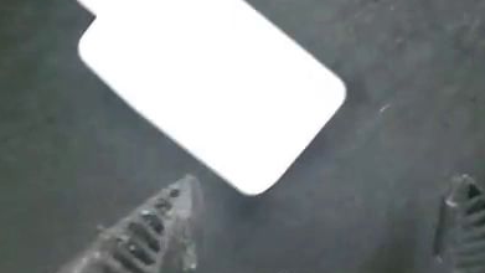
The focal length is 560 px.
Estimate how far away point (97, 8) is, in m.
0.114
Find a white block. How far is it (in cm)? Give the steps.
Location: (213, 66)
Opposite edges: (149, 120), (245, 2)
Apparent size = √((245 − 149)² + (120 − 2)²) = 152 px
True size ≈ 3.1 cm
Distance from the camera = focal length × true size / apparent size = 560 × 3.1 / 152 = 11.4 cm
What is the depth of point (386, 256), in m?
0.143
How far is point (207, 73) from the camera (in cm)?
11.4
